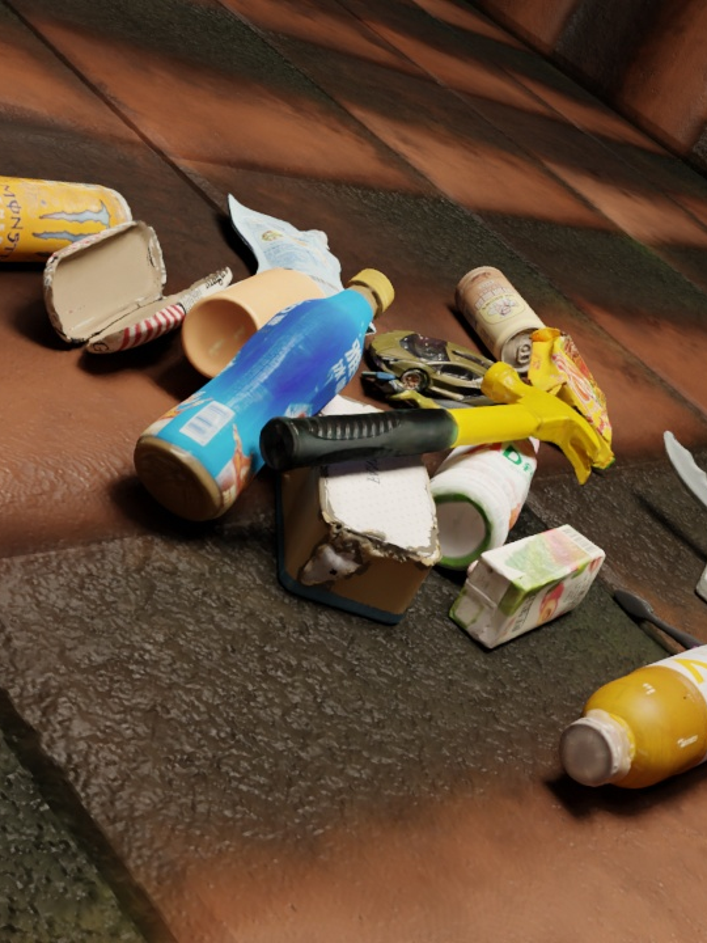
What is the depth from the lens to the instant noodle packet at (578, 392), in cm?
112.0
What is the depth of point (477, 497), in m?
0.853
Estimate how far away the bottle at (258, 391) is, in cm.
75.4
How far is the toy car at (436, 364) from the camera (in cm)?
105.6
